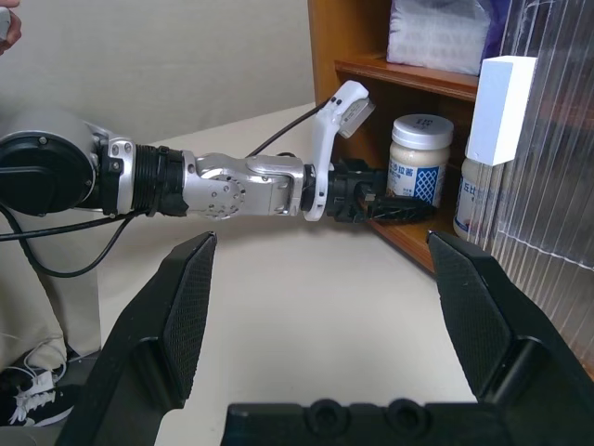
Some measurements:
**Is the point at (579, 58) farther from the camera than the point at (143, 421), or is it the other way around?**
the point at (579, 58)

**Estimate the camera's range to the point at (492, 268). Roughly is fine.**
81 mm

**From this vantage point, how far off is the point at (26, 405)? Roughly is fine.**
976 mm

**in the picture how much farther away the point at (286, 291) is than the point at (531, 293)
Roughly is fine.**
99 mm

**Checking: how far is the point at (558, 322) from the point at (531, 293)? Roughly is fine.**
22 mm

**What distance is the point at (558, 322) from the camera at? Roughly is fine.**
223 mm

